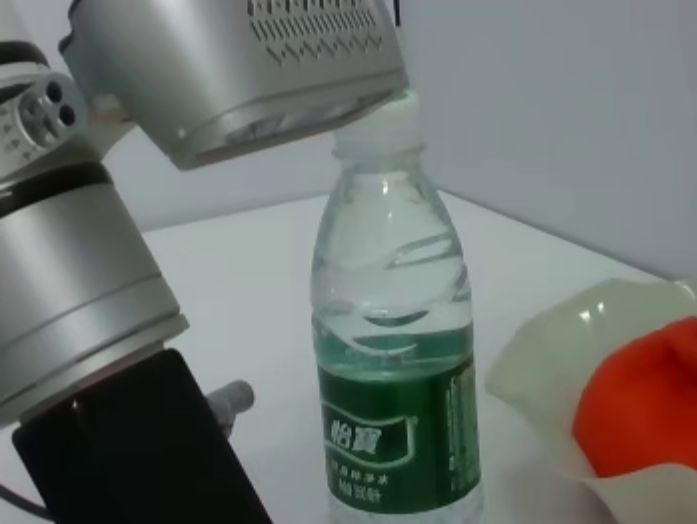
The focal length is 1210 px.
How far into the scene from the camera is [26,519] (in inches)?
20.69

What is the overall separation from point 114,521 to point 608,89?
1.813 ft

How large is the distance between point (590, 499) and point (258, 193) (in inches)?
20.45

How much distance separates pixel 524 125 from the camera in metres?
0.845

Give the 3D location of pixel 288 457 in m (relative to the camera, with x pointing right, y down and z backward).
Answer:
(-0.028, 0.090, -0.560)

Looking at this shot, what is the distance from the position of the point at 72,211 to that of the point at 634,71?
51.1cm

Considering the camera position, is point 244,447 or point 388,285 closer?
point 388,285

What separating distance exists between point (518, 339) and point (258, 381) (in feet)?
0.585

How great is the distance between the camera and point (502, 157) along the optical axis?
88.1 cm

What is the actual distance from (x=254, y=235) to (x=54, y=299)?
2.039 ft

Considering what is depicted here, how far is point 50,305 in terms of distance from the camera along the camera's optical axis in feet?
0.900

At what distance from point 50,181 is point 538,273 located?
52.2 cm

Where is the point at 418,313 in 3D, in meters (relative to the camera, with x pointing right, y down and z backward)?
(0.025, 0.018, -0.427)

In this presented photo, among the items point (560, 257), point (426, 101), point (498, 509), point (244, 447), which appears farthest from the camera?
point (426, 101)

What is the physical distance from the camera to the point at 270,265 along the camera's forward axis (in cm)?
82.7

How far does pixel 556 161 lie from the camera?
818mm

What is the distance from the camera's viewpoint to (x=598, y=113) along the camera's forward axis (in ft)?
2.511

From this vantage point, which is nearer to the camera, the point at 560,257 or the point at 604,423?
the point at 604,423

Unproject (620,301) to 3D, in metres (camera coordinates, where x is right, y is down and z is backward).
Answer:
(0.127, 0.018, -0.563)

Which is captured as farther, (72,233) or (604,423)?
(604,423)

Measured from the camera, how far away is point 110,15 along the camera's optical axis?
0.272 meters

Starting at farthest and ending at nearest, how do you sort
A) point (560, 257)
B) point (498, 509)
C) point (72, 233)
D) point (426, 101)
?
point (426, 101) → point (560, 257) → point (498, 509) → point (72, 233)

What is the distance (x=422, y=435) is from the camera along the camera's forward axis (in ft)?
1.435
